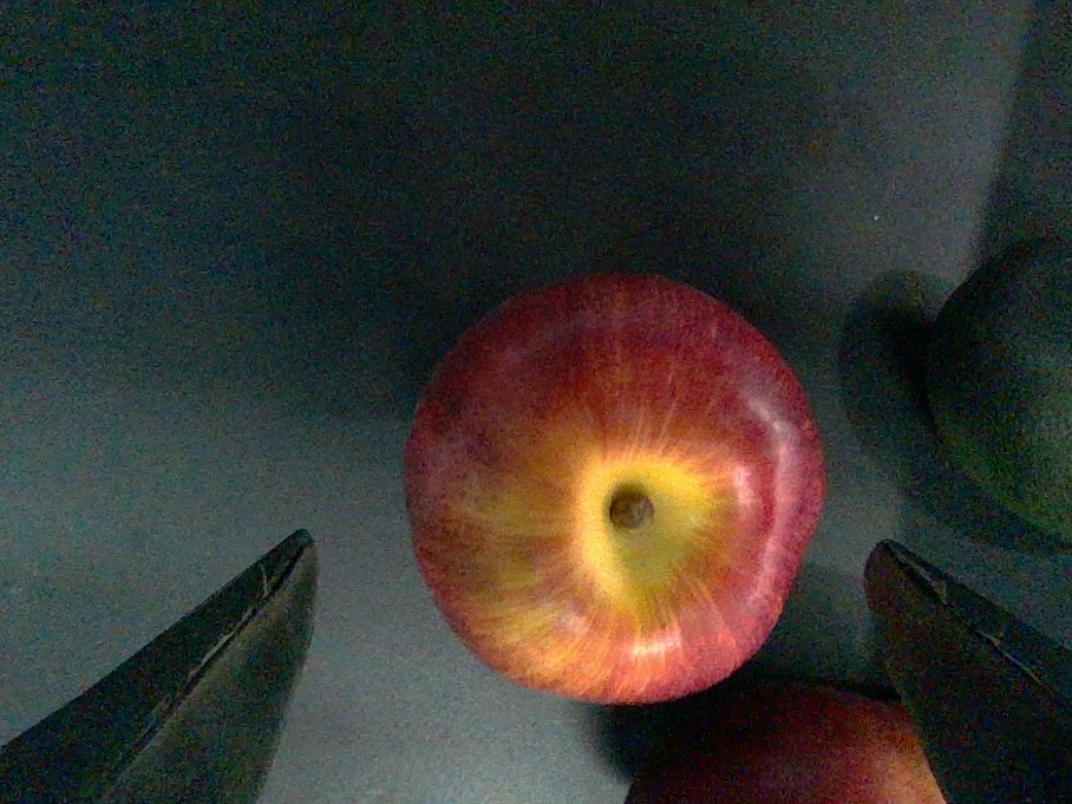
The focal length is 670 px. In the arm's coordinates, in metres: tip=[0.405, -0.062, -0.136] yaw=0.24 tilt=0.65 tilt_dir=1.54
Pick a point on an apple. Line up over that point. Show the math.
Apple: pixel (613, 484)
Spot straight below the gripper: (588, 559)
Offset right in the picture ≈ 0.004 m
Offset up in the picture ≈ 0.010 m
Picture right, in the arm's axes = (cos(yaw), sin(yaw)) = (cos(0.24), sin(0.24)) = (0.971, 0.238)
Picture up, in the arm's axes = (-sin(yaw), cos(yaw)) = (-0.238, 0.971)
Move = offset right · picture right + offset up · picture up = 0.004 · (0.971, 0.238) + 0.010 · (-0.238, 0.971) = (0.002, 0.011) m
Goal = tip + move = (0.405, -0.062) + (0.002, 0.011) = (0.407, -0.051) m
Length of the move = √(0.002² + 0.011²) = 0.011 m
Lined up before the move (within 0.02 m)? 0.011 < 0.02, so yes
